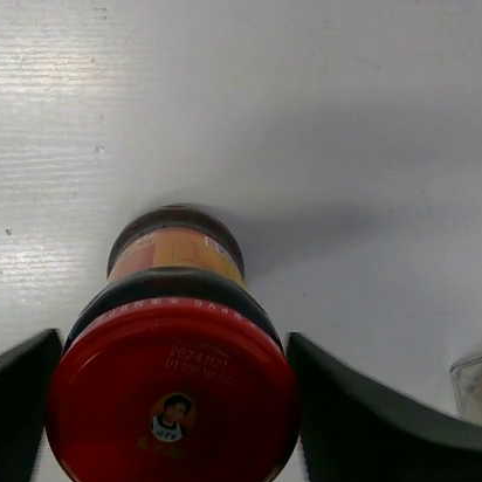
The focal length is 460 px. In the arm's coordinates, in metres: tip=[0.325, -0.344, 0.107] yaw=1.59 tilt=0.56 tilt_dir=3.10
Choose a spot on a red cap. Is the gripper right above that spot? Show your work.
Red cap: pixel (173, 404)
Spot straight below the gripper: (170, 338)
Gap right in the image ≈ 0.001 m
Gap up in the image ≈ 0.002 m
Image right, in the arm's axes = (cos(yaw), sin(yaw)) = (cos(1.59), sin(1.59)) = (-0.019, 1.000)
Image up, in the arm's axes = (-sin(yaw), cos(yaw)) = (-1.000, -0.019)
Move = gap right * image right + gap up * image up = 0.001 * (-0.019, 1.000) + 0.002 * (-1.000, -0.019) = (-0.002, 0.001) m
Target = tip + move = (0.325, -0.344) + (-0.002, 0.001) = (0.323, -0.343) m
Distance to move = sqrt((-0.002)^2 + 0.001^2) = 0.002 m
Lined up (within 0.02 m)? 0.002 < 0.02, so yes
